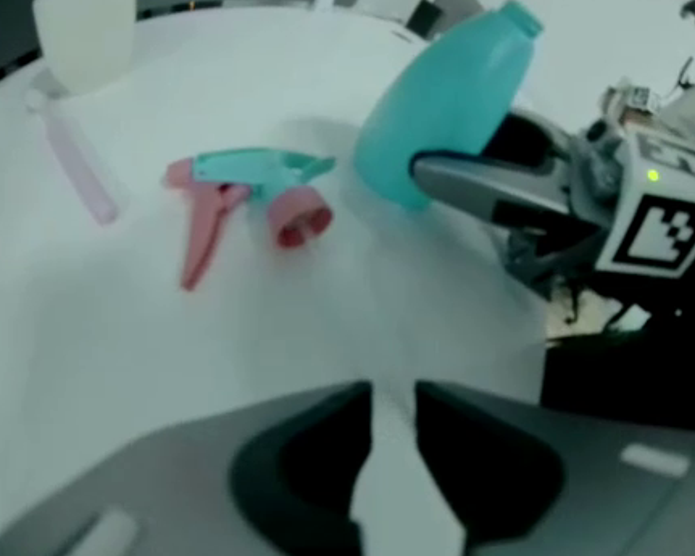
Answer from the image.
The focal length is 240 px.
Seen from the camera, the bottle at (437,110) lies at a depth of 10.7 centimeters.
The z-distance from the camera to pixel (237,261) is 12.1 centimeters.
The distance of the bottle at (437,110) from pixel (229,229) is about 12.9 centimeters.
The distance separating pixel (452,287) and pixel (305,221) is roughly 11.2 centimeters.
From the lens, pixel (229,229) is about 12.5 centimeters away.
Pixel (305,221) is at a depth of 12.7 centimeters.
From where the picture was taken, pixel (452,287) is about 16.5 centimeters away.
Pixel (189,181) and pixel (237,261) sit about 5.4 centimeters from each other.
